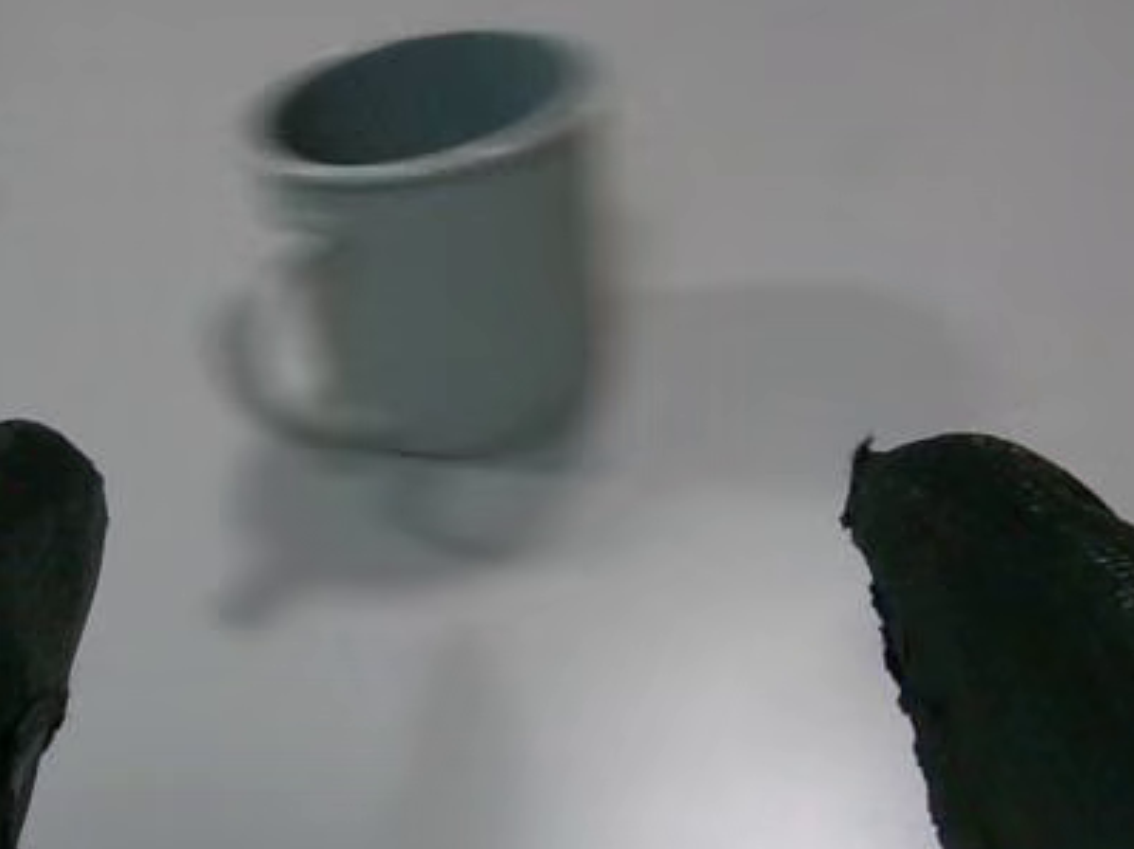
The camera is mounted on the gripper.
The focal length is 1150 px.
1. Any idea how wide the grey mug is?
8cm
